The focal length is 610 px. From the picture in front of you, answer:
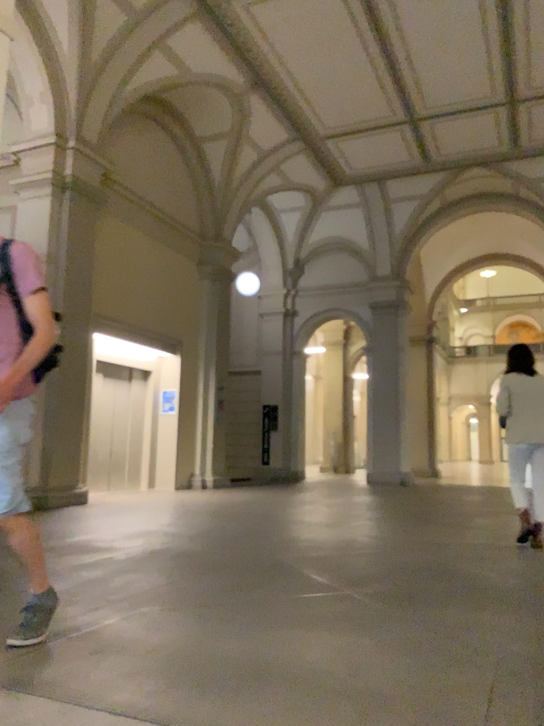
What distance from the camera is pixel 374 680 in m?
2.08

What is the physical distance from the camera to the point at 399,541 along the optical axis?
4.75m

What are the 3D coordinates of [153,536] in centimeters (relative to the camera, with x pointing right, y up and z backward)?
(-94, -137, -479)

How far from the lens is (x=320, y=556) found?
166 inches

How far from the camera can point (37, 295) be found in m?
2.32

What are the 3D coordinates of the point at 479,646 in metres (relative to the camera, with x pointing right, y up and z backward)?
(0.82, -1.14, -2.44)

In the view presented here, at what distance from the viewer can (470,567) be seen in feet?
12.9

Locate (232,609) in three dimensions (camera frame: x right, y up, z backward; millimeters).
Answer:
(-193, -1178, -2889)

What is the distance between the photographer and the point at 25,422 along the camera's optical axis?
227cm

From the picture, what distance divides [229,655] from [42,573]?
842 millimetres

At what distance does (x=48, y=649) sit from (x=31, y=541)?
0.41 metres

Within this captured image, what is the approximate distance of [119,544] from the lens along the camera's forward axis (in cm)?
442

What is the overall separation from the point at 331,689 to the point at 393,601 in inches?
46.7

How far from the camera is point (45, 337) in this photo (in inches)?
92.4

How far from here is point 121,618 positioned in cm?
272
